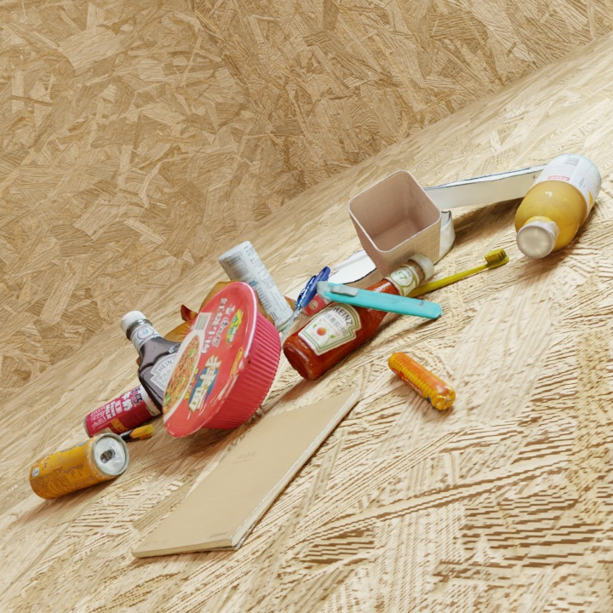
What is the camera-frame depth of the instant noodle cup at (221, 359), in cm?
90.6
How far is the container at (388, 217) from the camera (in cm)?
97.8
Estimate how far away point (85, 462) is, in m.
0.990
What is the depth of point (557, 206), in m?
0.806
